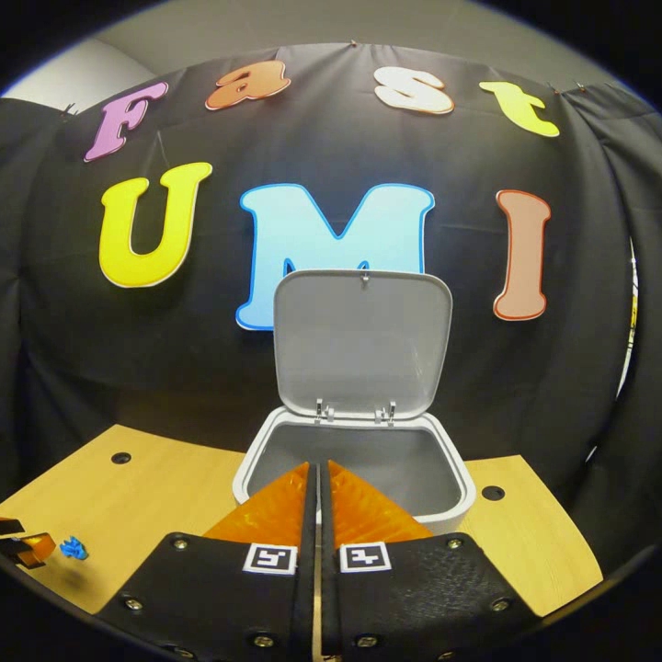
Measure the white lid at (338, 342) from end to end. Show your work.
Physical size ~ 18.8 cm
Edge pixels: (274, 341), (446, 346)
Size in the image = sqrt((446 - 274)**2 + (346 - 341)**2) = 172 px
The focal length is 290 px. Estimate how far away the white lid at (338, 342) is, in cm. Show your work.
Depth = focal length * physical size / size in the image = 290 * 18.8 / 172 = 31.7 cm
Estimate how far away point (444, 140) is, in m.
0.42
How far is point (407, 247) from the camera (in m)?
0.46
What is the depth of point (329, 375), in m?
0.33
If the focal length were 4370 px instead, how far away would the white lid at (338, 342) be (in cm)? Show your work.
Depth = focal length * physical size / size in the image = 4370 * 18.8 / 172 = 477.7 cm
